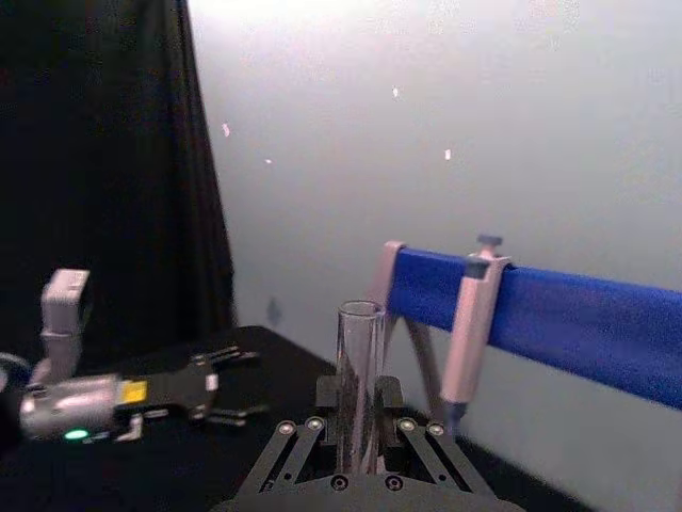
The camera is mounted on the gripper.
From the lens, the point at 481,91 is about 44.3 centimetres away.
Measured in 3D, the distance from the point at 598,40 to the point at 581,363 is 26.8 centimetres.
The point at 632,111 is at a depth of 34.0 centimetres.
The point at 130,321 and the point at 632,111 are 101.8 centimetres apart.
